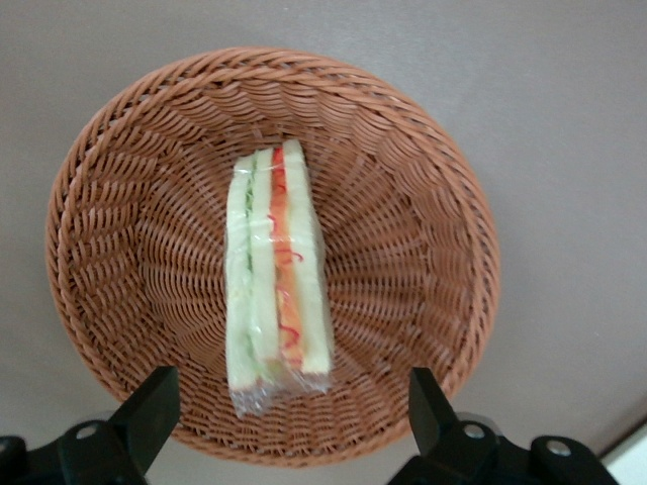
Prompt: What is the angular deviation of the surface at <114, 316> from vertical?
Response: approximately 25°

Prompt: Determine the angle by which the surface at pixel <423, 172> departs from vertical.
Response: approximately 30°

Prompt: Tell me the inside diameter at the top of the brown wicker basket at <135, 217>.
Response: approximately 27.2cm

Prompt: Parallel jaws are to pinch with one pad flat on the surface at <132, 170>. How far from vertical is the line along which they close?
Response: approximately 65°

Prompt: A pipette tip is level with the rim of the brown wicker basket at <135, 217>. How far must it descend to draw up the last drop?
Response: approximately 4.5cm

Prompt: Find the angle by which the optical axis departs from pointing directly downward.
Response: approximately 19°

